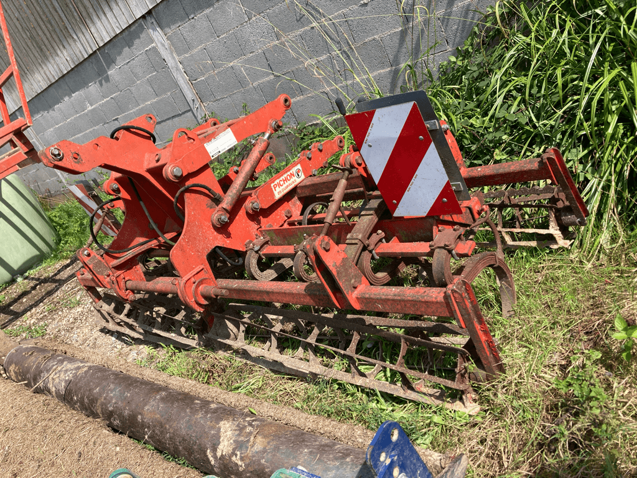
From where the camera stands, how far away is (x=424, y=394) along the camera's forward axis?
244 cm

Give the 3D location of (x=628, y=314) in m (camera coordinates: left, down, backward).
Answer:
(-1.56, 0.38, -2.27)

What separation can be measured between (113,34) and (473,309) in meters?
6.87

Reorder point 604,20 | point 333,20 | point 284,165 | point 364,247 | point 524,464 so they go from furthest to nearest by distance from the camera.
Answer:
point 284,165 > point 333,20 > point 604,20 > point 364,247 > point 524,464

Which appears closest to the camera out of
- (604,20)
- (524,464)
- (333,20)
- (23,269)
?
(524,464)

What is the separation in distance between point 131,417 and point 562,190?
3104 millimetres

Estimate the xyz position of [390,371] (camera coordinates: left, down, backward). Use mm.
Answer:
(-449, 822, -2799)

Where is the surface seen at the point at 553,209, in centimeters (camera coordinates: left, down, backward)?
(-159, -20, -306)

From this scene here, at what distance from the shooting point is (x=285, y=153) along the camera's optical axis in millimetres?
5973

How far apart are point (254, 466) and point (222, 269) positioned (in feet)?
6.48

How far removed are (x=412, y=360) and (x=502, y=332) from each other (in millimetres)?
548

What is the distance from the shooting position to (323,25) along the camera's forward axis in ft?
16.0

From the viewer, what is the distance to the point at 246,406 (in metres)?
2.91

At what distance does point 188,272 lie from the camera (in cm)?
307

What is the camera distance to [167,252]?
4.00m

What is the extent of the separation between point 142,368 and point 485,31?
4108 millimetres

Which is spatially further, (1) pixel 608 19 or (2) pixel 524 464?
(1) pixel 608 19

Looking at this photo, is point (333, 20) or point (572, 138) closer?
point (572, 138)

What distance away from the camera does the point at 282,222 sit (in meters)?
3.58

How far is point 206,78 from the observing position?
6230 mm

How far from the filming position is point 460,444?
2186 millimetres

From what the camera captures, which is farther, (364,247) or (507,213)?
(507,213)

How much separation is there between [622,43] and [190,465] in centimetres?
390
